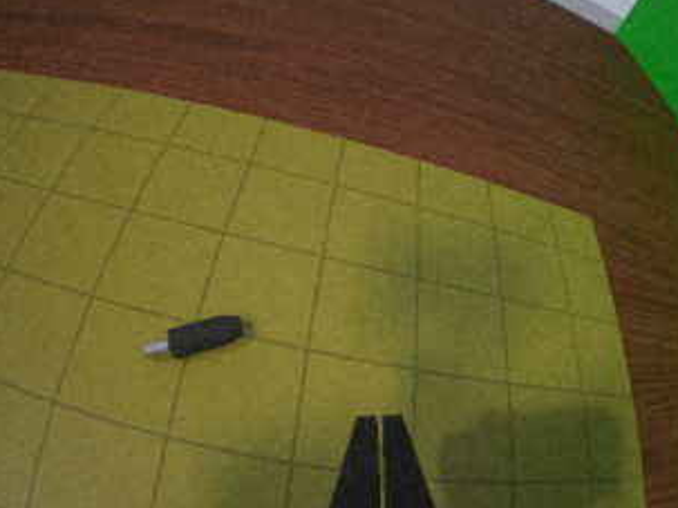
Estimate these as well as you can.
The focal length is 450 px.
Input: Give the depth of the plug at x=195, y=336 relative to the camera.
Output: 154 millimeters.
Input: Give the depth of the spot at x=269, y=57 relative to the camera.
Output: 284 millimeters.
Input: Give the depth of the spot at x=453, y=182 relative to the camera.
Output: 252 millimeters.
